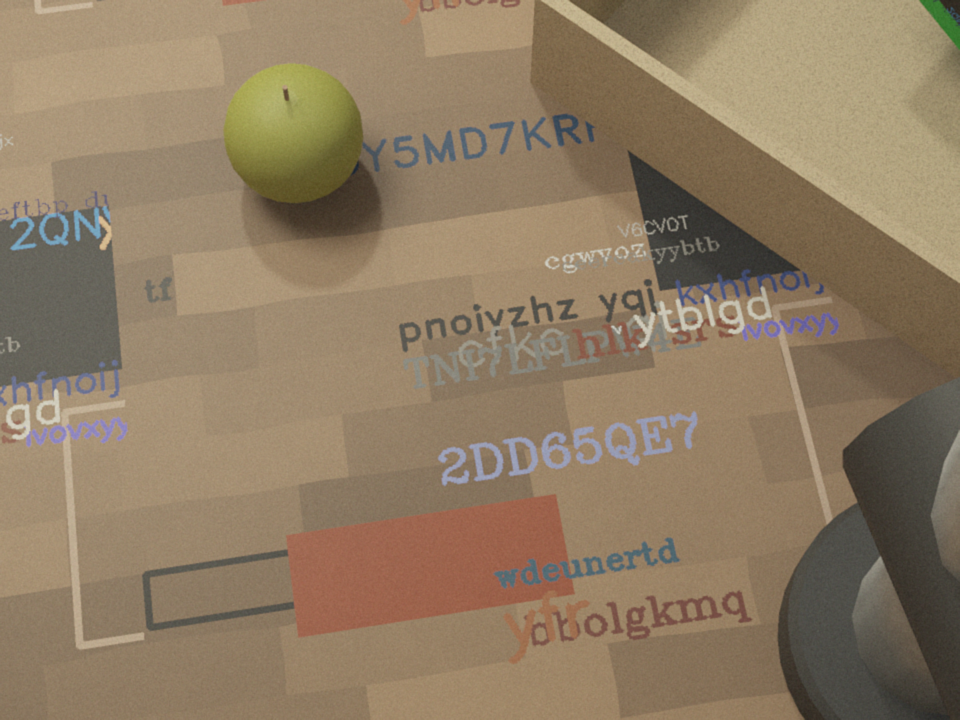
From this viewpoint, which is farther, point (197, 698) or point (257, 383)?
point (257, 383)

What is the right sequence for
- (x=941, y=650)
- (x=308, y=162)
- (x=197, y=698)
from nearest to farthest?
(x=941, y=650)
(x=197, y=698)
(x=308, y=162)

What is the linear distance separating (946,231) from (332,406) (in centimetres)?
31.9

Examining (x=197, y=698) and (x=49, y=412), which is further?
(x=49, y=412)

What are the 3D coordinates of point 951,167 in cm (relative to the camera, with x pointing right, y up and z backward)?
(24.1, 9.8, -84.2)

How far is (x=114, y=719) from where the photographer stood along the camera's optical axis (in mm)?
732

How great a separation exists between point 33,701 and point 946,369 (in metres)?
0.454

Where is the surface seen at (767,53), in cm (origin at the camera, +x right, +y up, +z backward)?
(15.1, 16.1, -86.9)

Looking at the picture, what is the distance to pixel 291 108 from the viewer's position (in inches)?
30.90

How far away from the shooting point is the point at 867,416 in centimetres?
79.0

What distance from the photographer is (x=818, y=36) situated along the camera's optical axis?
2.867ft

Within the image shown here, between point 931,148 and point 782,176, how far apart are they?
0.400 feet

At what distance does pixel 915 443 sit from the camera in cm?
58.3

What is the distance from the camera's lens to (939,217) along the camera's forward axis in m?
0.830

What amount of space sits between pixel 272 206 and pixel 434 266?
89mm

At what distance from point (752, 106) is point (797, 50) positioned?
0.043m

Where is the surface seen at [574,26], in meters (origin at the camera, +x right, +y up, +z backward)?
(0.045, 0.160, -0.793)

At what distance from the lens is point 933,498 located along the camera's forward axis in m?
0.577

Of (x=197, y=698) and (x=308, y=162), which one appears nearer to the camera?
(x=197, y=698)

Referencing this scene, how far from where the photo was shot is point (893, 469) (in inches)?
23.22

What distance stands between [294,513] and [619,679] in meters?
0.168

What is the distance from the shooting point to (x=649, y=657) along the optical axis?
74.3 cm

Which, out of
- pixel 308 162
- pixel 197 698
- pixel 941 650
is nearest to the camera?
pixel 941 650
